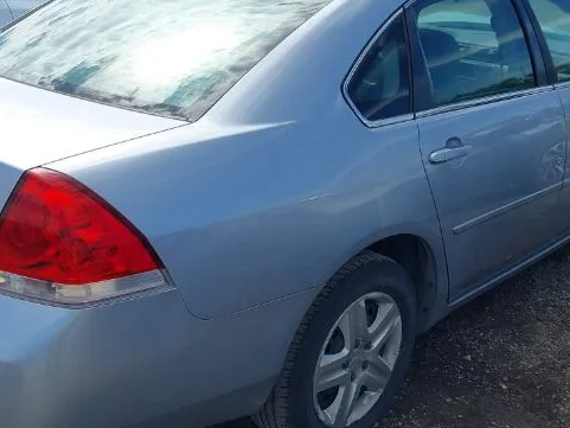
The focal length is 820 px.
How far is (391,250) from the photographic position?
9.40ft

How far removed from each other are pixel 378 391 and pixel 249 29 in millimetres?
1301

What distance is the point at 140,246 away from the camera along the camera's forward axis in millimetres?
1963

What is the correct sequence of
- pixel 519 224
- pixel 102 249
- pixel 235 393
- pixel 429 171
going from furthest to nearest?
pixel 519 224 → pixel 429 171 → pixel 235 393 → pixel 102 249

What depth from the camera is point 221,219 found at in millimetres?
2095

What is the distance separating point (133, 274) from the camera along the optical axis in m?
1.96

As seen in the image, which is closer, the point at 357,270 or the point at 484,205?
the point at 357,270

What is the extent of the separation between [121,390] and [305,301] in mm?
611

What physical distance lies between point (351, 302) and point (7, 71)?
1403 mm

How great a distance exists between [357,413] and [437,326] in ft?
3.26

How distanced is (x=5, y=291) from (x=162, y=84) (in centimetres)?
82

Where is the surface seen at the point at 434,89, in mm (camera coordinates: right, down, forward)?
(523, -436, 2899)

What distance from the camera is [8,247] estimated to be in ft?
6.38

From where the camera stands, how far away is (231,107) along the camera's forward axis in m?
2.29

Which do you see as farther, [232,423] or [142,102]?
[232,423]

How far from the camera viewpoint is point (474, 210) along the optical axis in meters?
3.00

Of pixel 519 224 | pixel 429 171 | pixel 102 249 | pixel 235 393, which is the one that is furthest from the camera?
pixel 519 224

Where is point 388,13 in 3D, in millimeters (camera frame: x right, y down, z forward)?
(343, -668, 2755)

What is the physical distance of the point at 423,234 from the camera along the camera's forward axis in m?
2.77

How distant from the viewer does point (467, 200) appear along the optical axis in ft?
9.67

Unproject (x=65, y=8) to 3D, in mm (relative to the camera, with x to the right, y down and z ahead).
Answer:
(-860, -803, 3188)

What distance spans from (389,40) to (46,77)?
114 cm
